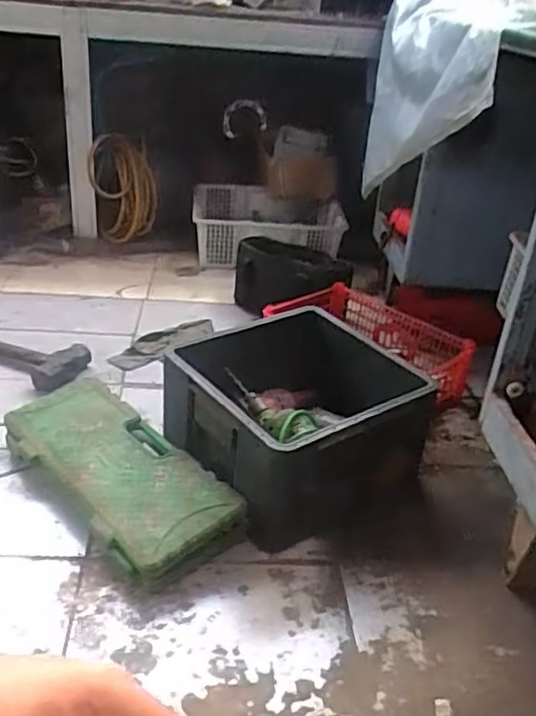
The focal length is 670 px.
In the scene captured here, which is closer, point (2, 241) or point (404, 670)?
point (404, 670)

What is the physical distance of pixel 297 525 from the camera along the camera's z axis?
3.635 ft

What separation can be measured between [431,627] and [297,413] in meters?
0.42

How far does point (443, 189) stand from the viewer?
1.45 meters

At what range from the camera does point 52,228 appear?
7.473ft

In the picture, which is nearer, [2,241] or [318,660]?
[318,660]

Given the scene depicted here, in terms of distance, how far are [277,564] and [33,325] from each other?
968 mm

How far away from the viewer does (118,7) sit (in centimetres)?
166.0

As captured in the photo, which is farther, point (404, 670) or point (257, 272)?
point (257, 272)

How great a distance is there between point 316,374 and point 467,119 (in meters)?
0.54

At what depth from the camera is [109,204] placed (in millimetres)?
2163

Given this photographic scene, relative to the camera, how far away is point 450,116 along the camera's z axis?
1.24m

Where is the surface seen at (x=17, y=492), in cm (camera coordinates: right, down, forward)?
(-43.9, 23.5, 116.0)

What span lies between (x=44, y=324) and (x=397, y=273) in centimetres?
92.0

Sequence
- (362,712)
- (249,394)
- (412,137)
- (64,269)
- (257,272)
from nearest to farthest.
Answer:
(362,712) < (249,394) < (412,137) < (257,272) < (64,269)

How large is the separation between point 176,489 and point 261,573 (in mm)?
192

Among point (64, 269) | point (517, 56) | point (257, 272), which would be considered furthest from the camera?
point (64, 269)

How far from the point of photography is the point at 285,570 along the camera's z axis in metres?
1.06

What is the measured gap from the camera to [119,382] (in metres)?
1.52

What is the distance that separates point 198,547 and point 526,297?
0.62 metres

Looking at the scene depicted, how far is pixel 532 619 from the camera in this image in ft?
3.36

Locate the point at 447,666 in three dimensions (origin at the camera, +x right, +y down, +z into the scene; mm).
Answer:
(250, 431, 931)

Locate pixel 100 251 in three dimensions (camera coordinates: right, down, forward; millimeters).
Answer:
(-541, -342, 2160)
